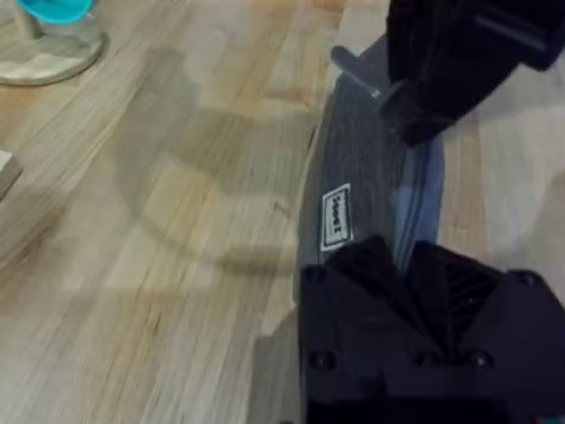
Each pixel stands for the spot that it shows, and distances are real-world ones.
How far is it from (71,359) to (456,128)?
323mm

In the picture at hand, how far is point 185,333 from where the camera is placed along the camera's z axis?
232 millimetres

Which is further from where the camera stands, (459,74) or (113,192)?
(113,192)

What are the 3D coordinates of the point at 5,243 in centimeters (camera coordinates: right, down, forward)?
(-15.8, 1.8, 24.8)

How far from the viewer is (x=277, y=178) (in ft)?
0.987

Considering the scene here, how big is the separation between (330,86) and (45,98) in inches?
8.63

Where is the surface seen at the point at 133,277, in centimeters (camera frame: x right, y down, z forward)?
(-8.5, 3.7, 24.6)

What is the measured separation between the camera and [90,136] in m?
0.300

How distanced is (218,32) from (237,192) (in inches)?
7.02

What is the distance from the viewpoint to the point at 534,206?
32.0 cm

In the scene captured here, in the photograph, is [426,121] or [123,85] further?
[123,85]

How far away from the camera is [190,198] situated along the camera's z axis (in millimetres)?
282

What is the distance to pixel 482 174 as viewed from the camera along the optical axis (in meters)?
0.331

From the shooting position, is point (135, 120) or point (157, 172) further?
point (135, 120)

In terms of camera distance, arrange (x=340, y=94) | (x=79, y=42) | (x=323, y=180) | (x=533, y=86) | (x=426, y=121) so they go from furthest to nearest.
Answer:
(x=533, y=86)
(x=79, y=42)
(x=340, y=94)
(x=323, y=180)
(x=426, y=121)

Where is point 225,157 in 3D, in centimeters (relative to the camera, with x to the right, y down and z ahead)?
(-4.0, -3.9, 30.6)

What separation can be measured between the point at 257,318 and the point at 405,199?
0.108 meters

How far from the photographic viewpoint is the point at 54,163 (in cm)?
28.3

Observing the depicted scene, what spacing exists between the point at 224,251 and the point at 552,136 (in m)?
0.306

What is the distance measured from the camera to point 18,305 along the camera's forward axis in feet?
0.751

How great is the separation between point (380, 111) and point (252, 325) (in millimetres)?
136

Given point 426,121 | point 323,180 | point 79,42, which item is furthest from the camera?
point 79,42

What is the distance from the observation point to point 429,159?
0.642 feet
